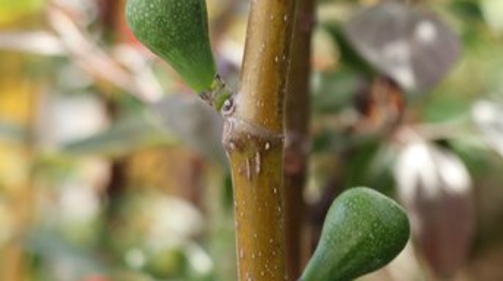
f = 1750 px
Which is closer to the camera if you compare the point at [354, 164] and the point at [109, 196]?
Should be the point at [354, 164].
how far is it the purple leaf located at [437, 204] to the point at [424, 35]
The distance is about 0.071 meters.
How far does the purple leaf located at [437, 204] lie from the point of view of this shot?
Its depth is about 0.694 meters.
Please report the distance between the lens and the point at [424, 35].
0.671 meters from the camera.
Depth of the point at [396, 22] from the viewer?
Depth: 0.677 meters.
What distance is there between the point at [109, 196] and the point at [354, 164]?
Close to 0.285 meters.
